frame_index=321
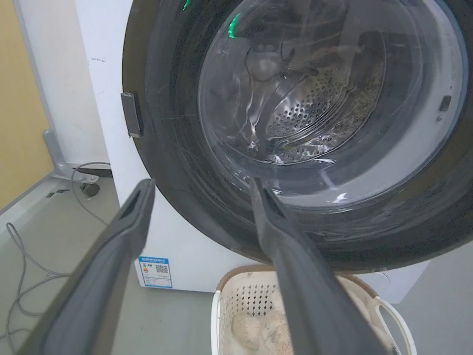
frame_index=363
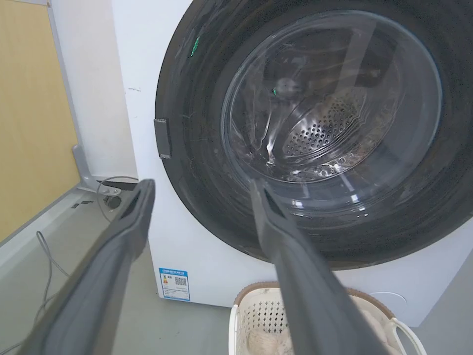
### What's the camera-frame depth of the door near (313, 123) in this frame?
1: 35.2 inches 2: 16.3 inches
2: 16.3 inches

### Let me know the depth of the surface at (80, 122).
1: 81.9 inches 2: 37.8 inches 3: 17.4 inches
2: 37.8 inches

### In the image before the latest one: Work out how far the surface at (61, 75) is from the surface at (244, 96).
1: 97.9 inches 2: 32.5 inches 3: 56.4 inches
2: 32.5 inches

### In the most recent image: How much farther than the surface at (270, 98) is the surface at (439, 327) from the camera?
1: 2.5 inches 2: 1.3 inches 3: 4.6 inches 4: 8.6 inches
4: 8.6 inches

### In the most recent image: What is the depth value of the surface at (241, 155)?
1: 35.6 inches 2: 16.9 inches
2: 16.9 inches

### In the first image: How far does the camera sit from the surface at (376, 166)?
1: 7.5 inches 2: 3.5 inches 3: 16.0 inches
3: 16.0 inches

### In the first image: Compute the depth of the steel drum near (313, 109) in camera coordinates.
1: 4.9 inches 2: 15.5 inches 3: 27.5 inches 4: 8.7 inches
2: 15.5 inches

